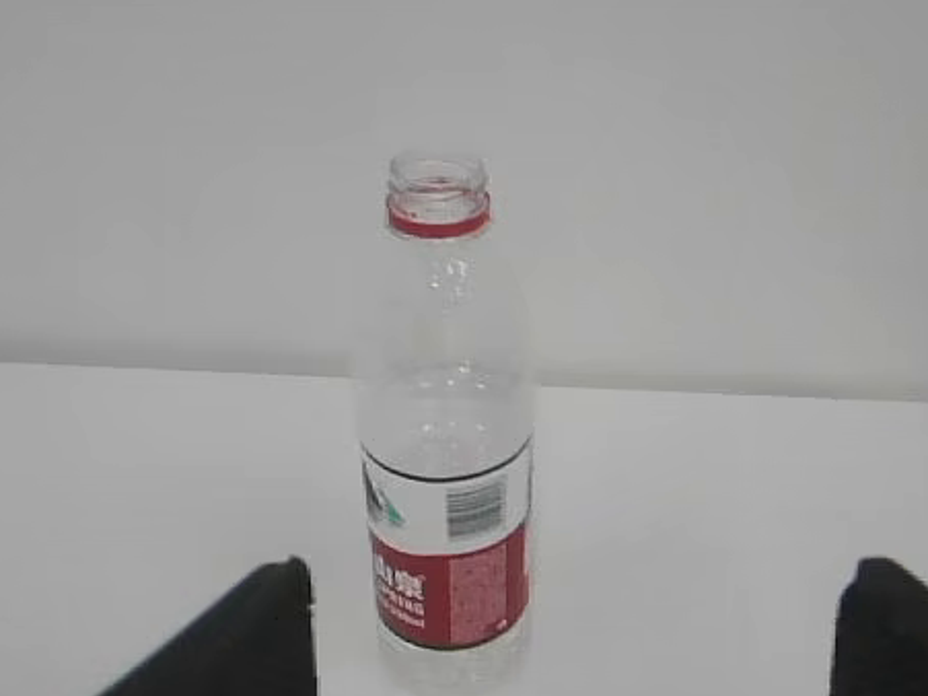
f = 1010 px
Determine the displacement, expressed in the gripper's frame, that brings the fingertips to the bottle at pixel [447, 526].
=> Left 0.039 m / down 0.117 m / forward 0.201 m
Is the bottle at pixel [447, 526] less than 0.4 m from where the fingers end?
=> Yep
